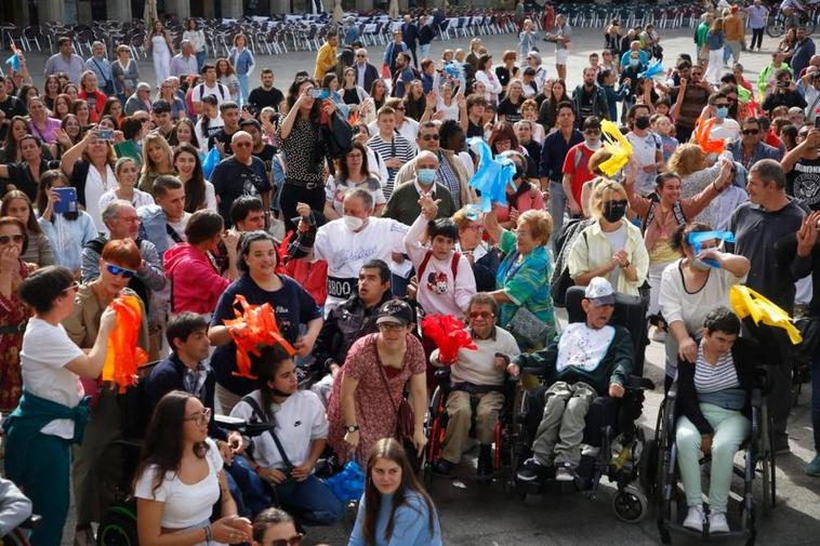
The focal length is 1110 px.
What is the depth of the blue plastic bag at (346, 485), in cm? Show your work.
Edge pixels: (334, 495), (364, 473)
Physical size ≈ 20.8 cm
Size in pixels = √((364 − 334)² + (495 − 473)²) = 37 px
Depth = focal length × physical size ÷ size in pixels = 1110 × 20.8 ÷ 37 = 624.0 cm
